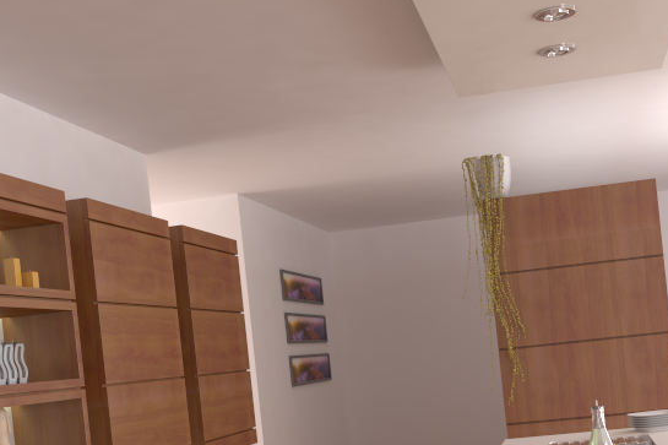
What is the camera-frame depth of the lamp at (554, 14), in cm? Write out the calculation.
Opposite edges: (533, 17), (575, 10)
True size parallel to the image plane ≈ 14.8 cm
Apparent size = sqrt((575 - 533)^2 + (17 - 10)^2) = 43 px
Focal length ≈ 1090 px
Depth = focal length * true size / apparent size = 1090 * 14.8 / 43 = 375.2 cm
